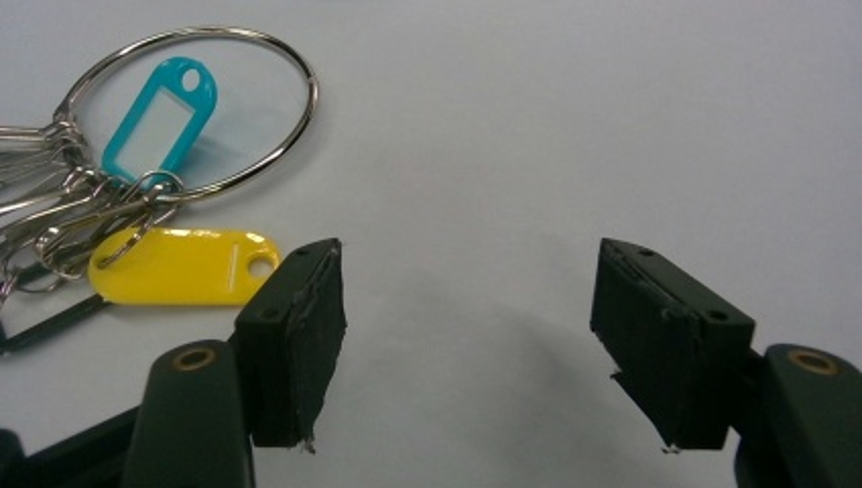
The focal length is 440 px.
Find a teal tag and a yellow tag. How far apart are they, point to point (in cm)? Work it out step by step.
Teal tag: pixel (157, 123), depth ~ 13.5 cm
Yellow tag: pixel (186, 267), depth ~ 12.1 cm
Difference across the image ~ 4.7 cm
Depth difference = 13.5 - 12.1 = 1.4 cm
Distance = sqrt(difference across the image**2 + depth difference**2) = sqrt(4.7**2 + 1.4**2) = 4.9 cm
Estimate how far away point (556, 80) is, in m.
0.178
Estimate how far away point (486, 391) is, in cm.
11.6
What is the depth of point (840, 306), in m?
0.134
